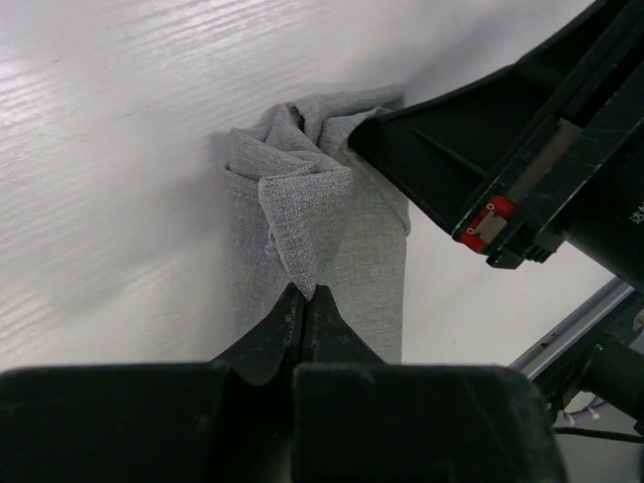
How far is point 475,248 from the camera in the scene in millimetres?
133

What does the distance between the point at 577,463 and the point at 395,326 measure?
48.1 cm

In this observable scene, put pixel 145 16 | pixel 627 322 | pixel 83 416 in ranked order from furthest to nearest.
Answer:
1. pixel 627 322
2. pixel 145 16
3. pixel 83 416

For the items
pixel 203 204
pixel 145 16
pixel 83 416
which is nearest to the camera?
pixel 83 416

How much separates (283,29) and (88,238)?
12.1 centimetres

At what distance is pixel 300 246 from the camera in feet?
0.436

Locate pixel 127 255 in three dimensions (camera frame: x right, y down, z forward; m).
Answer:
(-0.086, 0.003, 0.170)

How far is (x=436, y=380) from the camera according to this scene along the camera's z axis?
0.107 ft

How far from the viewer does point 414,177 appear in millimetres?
163

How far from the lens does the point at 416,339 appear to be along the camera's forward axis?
285 millimetres

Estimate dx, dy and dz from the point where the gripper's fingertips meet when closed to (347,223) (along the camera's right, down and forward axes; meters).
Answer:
(0.018, -0.029, 0.062)

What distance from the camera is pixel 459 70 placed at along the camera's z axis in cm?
22.1

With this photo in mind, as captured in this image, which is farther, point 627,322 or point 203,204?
point 627,322

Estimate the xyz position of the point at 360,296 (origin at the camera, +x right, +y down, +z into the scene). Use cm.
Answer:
(2.1, 2.8, 22.6)

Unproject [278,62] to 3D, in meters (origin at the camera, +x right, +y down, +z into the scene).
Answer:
(-0.021, -0.081, 0.172)

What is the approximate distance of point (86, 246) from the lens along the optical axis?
6.33 inches

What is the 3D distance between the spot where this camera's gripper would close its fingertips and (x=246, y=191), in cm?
5.2

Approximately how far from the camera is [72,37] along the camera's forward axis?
0.447ft

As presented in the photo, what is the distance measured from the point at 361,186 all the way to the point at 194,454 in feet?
0.608

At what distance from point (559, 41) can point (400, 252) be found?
126mm

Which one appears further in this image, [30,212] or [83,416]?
[30,212]

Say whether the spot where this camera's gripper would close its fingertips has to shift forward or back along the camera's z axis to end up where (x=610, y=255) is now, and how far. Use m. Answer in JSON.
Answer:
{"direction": "back", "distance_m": 0.026}

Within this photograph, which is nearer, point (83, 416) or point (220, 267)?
point (83, 416)

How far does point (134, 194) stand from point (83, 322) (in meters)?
0.061

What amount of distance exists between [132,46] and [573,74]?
5.95 inches

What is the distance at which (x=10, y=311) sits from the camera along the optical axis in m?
0.155

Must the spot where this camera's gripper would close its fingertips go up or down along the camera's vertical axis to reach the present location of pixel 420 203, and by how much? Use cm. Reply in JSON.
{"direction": "up", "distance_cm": 3.3}
